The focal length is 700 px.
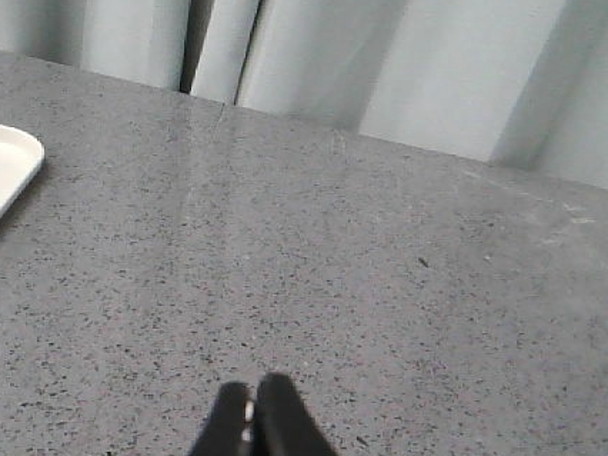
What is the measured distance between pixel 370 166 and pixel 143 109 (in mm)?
198

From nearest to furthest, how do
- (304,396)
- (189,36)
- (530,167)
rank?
(304,396)
(189,36)
(530,167)

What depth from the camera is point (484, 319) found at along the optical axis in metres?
0.436

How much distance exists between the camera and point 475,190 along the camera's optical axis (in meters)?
0.592

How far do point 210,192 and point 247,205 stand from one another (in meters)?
0.029

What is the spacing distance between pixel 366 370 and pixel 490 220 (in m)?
0.224

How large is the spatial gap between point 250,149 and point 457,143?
0.661 ft

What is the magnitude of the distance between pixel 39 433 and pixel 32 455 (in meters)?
0.011

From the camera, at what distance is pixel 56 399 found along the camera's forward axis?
30.9 cm

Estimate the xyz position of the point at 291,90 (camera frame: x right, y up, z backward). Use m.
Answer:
(-0.011, 0.123, -0.628)

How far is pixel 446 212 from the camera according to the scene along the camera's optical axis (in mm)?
548

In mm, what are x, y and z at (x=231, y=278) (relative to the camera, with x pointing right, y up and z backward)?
(-43, -30, -416)

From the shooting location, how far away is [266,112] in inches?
25.11

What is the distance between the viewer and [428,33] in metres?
0.609

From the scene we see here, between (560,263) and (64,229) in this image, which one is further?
(560,263)

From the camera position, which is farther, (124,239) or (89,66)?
(89,66)

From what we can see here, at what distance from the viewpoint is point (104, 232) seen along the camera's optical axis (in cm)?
42.7

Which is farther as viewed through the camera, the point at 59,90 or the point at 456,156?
the point at 456,156

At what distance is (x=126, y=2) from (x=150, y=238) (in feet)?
0.881

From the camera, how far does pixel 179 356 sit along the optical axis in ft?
1.147

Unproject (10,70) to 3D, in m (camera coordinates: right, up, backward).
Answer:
(-0.255, 0.136, -0.598)

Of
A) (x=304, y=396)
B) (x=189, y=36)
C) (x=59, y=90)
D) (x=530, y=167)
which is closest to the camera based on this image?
(x=304, y=396)

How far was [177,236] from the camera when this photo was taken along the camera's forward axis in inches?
17.31
